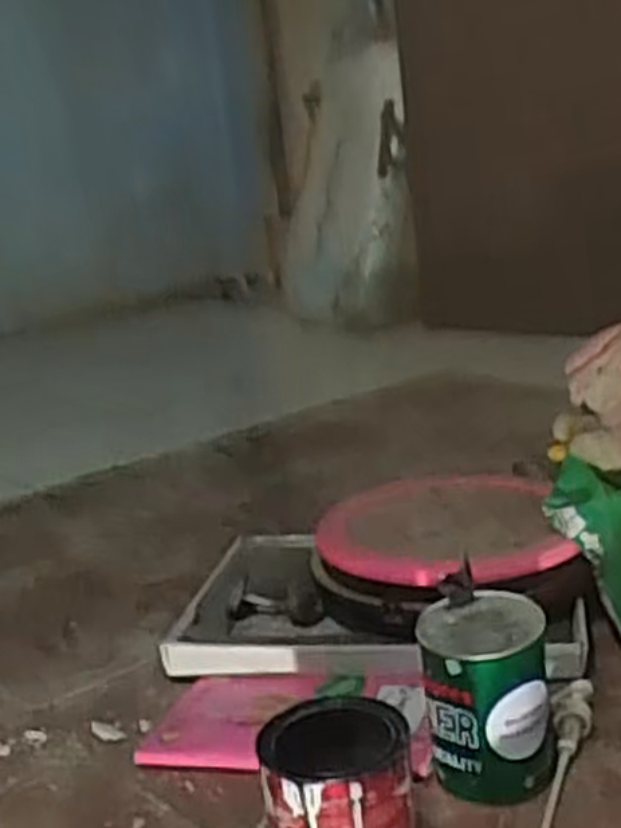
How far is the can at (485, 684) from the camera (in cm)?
85.5
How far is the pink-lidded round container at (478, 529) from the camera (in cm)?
110.5
